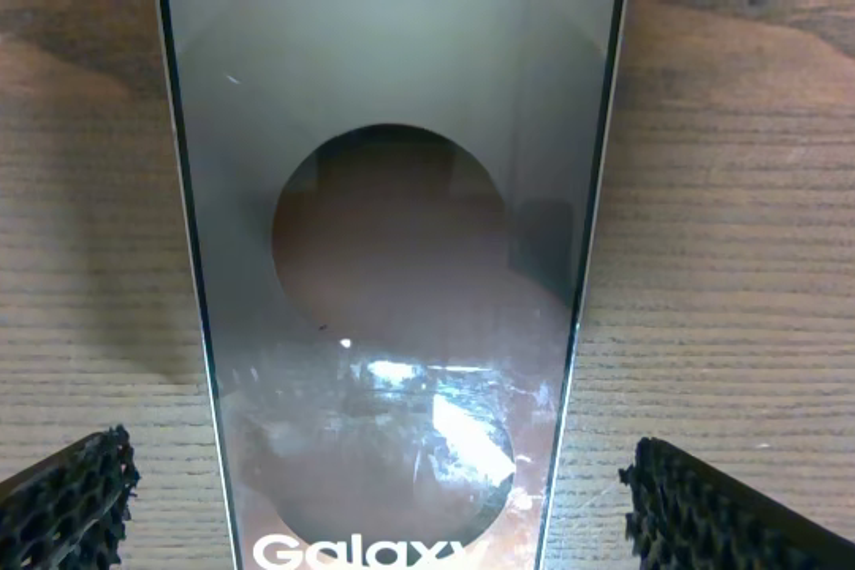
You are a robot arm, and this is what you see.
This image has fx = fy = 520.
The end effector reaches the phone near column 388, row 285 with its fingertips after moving 0 millimetres to the right, 27 millimetres up and 21 millimetres forward.
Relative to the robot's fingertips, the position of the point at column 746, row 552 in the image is lower.
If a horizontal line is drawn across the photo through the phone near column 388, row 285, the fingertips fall below it.
